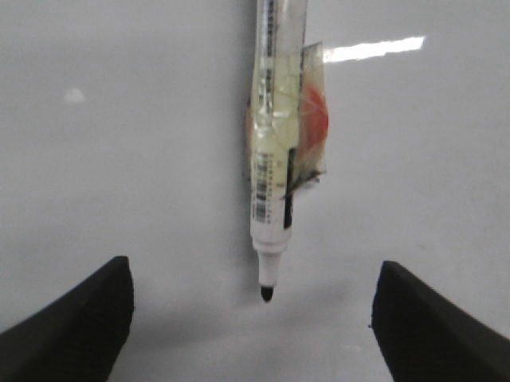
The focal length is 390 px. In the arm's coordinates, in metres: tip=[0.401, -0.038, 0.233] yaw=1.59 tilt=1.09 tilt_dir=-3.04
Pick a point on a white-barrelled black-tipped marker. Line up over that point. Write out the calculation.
White-barrelled black-tipped marker: at (271, 159)
Spot straight below the gripper: (273, 361)
Error right in the picture ≈ 0.007 m
Error up in the picture ≈ 0.037 m
Picture right, in the arm's axes = (cos(yaw), sin(yaw)) = (cos(1.59), sin(1.59)) = (-0.019, 1.000)
Picture up, in the arm's axes = (-sin(yaw), cos(yaw)) = (-1.000, -0.019)
Move = error right × picture right + error up × picture up = 0.007 × (-0.019, 1.000) + 0.037 × (-1.000, -0.019) = (-0.037, 0.006) m
Target = tip + move = (0.401, -0.038) + (-0.037, 0.006) = (0.364, -0.032) m
Length of the move = √((-0.037)² + 0.006²) = 0.037 m
Lined up before the move (within 0.02 m)? 0.037 ≥ 0.02, so no
